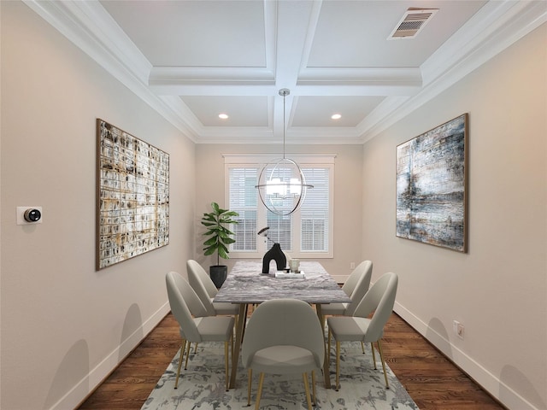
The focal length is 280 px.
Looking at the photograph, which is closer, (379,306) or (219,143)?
(379,306)

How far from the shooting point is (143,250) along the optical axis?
2.95 metres

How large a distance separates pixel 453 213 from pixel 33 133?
3.15 metres

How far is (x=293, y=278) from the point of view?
8.73ft

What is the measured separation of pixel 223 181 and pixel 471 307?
3.98 meters

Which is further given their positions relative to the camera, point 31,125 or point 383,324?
point 383,324

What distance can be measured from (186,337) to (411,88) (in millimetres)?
3097

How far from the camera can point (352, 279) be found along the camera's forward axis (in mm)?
2963

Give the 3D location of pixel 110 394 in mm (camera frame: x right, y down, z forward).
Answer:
(-1215, 1412, 2121)

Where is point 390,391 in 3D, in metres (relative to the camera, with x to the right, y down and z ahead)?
(0.89, 1.42, 2.16)

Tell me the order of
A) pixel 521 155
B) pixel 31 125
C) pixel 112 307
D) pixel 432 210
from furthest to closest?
pixel 432 210
pixel 112 307
pixel 521 155
pixel 31 125

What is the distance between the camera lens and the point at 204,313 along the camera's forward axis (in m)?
2.59

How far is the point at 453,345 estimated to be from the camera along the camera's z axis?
101 inches

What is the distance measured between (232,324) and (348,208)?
347 cm

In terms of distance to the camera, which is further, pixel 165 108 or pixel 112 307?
pixel 165 108

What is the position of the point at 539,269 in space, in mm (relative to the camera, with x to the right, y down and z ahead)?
(1632, 396, 1743)

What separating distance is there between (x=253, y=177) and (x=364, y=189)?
79.0 inches

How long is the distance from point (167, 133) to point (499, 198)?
3.56 m

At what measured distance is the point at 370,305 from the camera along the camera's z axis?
2525 millimetres

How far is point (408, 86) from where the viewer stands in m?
2.87

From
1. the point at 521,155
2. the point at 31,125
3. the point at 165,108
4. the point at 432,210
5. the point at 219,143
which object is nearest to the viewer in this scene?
the point at 31,125

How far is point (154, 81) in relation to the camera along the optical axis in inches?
112

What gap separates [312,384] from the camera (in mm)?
2119
